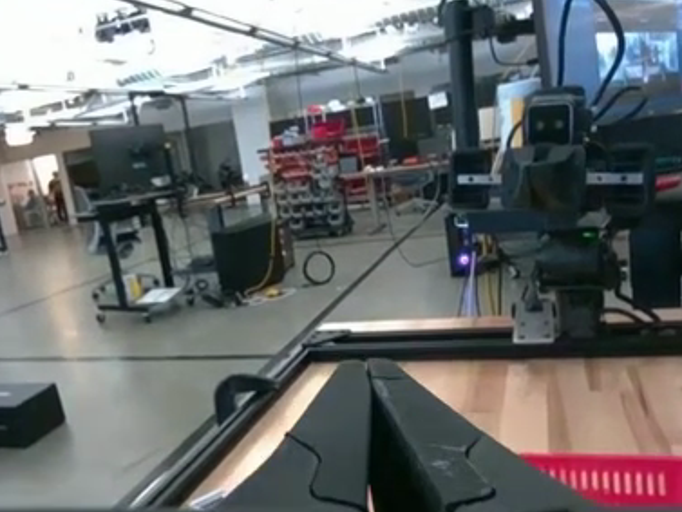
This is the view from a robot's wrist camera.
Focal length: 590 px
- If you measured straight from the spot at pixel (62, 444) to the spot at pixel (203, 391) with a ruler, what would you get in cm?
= 69
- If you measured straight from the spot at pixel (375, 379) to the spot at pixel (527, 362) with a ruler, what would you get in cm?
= 68
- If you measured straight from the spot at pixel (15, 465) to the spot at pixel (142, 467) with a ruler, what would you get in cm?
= 62
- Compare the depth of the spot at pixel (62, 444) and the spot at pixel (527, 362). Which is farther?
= spot at pixel (62, 444)
